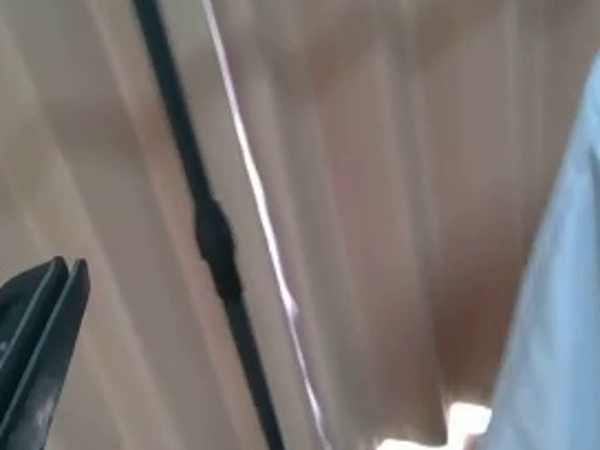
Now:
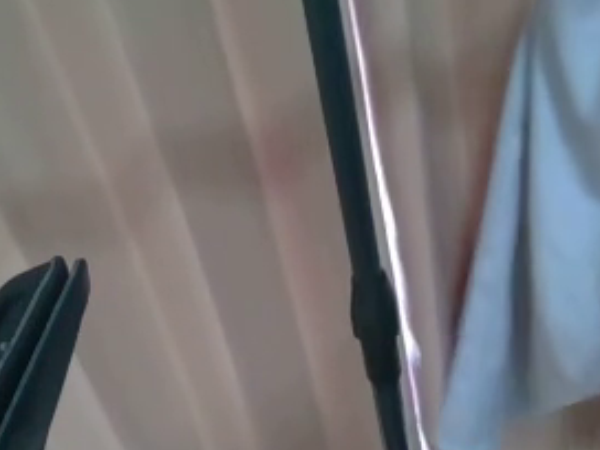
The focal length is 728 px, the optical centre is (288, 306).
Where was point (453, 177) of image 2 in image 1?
[308, 147]
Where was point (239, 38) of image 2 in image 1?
[110, 29]
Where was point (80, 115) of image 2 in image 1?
out of view
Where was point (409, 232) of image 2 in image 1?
[274, 196]
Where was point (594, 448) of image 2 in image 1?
[461, 386]
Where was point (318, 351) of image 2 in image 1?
[208, 313]
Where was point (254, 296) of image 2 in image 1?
[144, 262]
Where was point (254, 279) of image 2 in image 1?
[143, 246]
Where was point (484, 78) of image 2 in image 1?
[325, 59]
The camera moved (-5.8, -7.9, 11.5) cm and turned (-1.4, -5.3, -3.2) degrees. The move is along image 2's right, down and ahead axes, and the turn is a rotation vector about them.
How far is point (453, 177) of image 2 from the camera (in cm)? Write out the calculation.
In image 1: (308, 147)
Lens distortion: small
Corrected for the turn = (308, 147) rotated by (1.4, 5.3, 3.2) degrees = (386, 130)
Shift in x = 386 - 453 = -67 px
Pixels from centre = 386 - 288 = 98 px
Depth = (focal length × move right - pixels from centre × move ahead) / shift = (728 × (-5.8) - 98 × 11.5) / (-67) = (-4222.4 - 1127) / (-67) = -5349.4 / (-67) = 79.8 cm
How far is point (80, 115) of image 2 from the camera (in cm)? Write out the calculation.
In image 1: out of view, so can't triangulate
Estimated depth ≈ 69.5 cm
